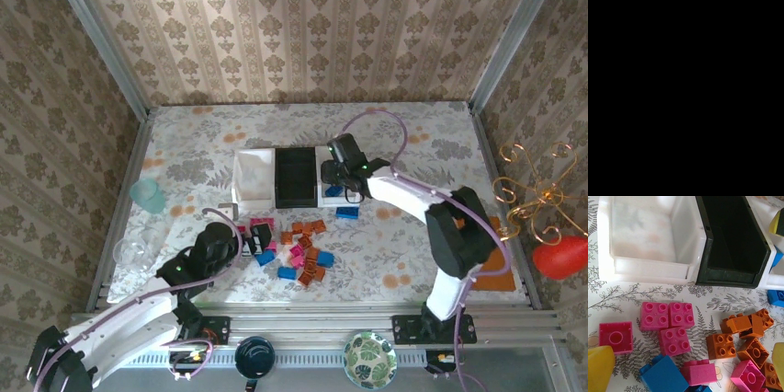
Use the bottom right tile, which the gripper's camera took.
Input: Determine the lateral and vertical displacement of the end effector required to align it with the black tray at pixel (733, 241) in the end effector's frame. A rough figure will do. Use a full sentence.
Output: Lining the jaws up with the black tray at pixel (733, 241) requires a translation of 85 mm to the right and 28 mm up.
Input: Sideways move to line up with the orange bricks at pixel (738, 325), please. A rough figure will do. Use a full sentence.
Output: The left-right offset of the orange bricks at pixel (738, 325) with respect to the end effector is 66 mm to the right.
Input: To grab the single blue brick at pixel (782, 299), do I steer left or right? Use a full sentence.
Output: The side of the gripper that the single blue brick at pixel (782, 299) is on is the right.
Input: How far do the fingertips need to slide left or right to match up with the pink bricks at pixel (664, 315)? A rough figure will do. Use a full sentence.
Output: The left/right gap between the gripper fingers and the pink bricks at pixel (664, 315) measures 33 mm to the left.
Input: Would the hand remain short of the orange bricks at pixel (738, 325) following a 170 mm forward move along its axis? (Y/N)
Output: N
